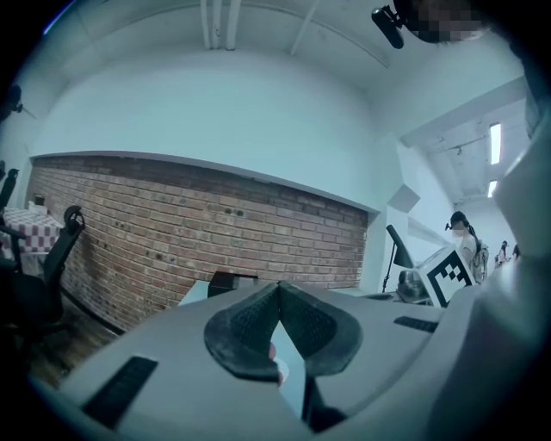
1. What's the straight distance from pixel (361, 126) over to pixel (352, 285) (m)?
1.432
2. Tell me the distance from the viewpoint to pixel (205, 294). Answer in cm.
52.9
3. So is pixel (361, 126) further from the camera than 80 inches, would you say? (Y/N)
N
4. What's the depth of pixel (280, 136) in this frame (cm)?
71.5
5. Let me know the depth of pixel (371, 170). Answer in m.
0.901
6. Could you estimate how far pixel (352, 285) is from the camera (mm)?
923
